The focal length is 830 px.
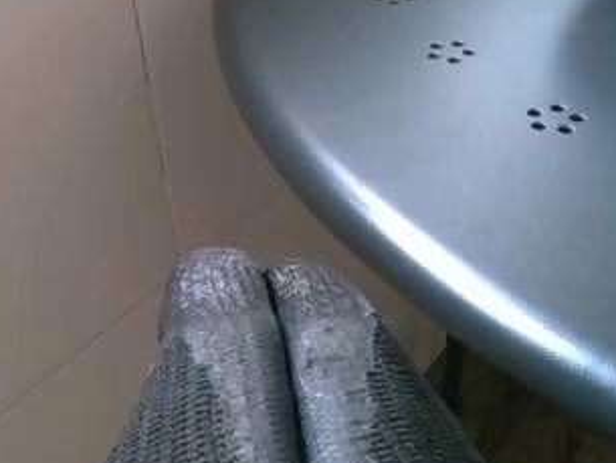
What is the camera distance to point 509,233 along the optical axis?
0.222m

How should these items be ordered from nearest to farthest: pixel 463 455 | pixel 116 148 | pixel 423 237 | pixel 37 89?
pixel 463 455 → pixel 423 237 → pixel 37 89 → pixel 116 148

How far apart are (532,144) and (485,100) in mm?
29

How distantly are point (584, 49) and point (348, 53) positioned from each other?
81 millimetres

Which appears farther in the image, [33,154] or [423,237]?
[33,154]

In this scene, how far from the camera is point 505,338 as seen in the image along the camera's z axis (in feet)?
0.667

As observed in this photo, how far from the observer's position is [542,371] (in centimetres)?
19.7

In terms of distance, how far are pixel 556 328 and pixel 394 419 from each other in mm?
141

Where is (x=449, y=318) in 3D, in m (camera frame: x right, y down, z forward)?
(0.035, 0.022, 0.215)

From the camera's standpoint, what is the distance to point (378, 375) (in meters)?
0.071

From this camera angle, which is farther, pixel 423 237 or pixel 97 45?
pixel 97 45

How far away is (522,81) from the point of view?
0.280 metres

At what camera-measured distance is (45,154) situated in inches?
17.48

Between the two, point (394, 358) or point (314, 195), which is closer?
point (394, 358)

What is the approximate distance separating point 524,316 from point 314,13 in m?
0.181

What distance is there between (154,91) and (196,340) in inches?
17.25

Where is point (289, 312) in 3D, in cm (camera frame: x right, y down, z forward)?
(-0.2, 0.8, 7.9)

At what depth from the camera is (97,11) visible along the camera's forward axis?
43.0cm

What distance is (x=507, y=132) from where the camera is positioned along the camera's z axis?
0.257m

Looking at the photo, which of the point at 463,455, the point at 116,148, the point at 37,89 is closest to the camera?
the point at 463,455

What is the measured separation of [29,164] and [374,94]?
234mm

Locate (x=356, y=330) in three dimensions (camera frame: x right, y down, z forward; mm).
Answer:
(4, 9, 76)

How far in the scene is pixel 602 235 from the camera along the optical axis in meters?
0.218
